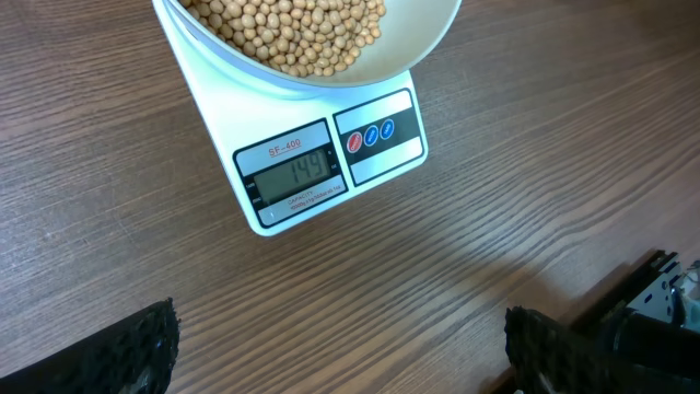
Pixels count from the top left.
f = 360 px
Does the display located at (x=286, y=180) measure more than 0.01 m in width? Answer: yes
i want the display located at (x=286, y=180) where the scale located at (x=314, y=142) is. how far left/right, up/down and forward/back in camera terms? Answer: right by 0.019 m; up by 0.026 m; forward by 0.004 m
